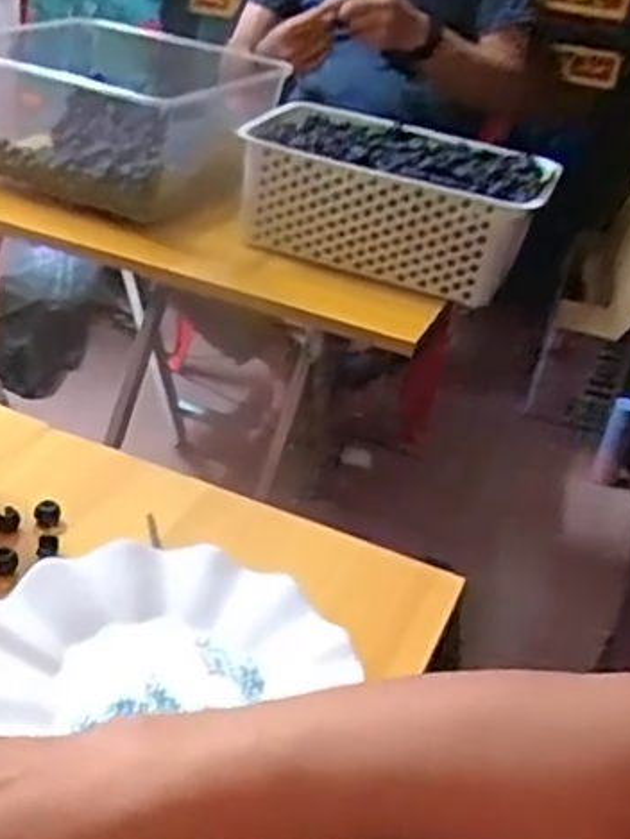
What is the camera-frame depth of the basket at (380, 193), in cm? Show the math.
Opposite edges: (240, 129), (539, 210)
Physical span parallel to the image plane ≈ 32.2 cm
Apparent span = √((539 - 240)² + (210 - 129)²) = 310 px
Focal length ≈ 1020 px
Depth = focal length · physical span / apparent span = 1020 · 32.2 / 310 = 105.9 cm
